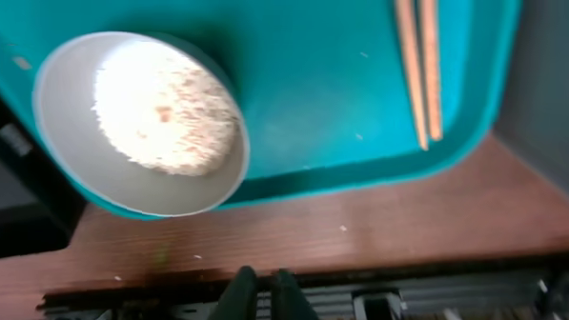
[request] From fingertips to the rice bowl at (140, 124), what's the distance? (in cm) Round it.
[reply] 15
